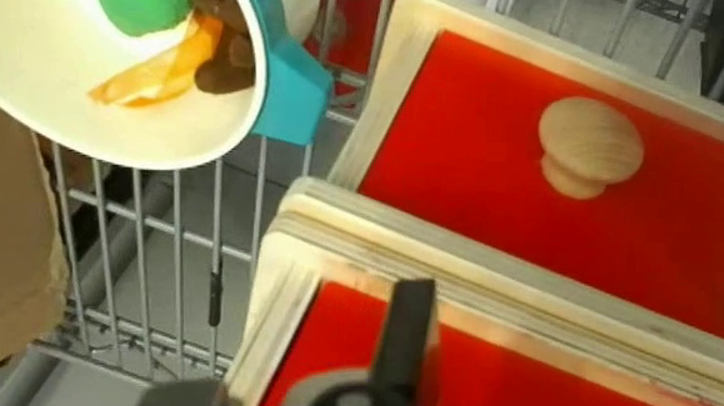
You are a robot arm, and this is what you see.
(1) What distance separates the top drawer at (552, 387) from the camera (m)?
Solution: 0.229 meters from the camera.
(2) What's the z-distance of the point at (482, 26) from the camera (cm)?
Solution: The point at (482, 26) sits about 30.4 centimeters away.
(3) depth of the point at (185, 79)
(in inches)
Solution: 12.8 inches, roughly.
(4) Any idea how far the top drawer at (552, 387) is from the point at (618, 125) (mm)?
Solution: About 85 millimeters.
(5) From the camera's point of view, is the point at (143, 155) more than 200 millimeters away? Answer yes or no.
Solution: Yes.
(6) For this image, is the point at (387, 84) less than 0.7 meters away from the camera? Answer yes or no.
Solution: Yes.
